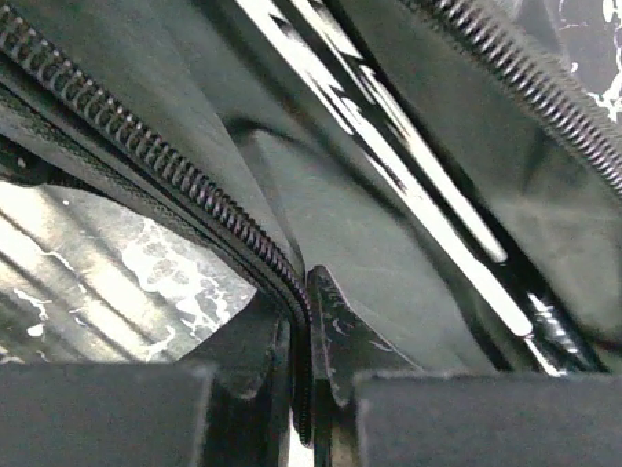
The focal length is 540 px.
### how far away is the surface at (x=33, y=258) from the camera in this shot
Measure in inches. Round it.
9 inches

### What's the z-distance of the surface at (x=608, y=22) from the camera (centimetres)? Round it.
32 centimetres

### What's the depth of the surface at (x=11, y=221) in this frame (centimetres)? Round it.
23 centimetres

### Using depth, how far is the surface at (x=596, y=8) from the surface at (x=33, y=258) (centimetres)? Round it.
34 centimetres

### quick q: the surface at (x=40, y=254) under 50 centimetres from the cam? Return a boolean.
true

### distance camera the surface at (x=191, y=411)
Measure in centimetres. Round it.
3 centimetres

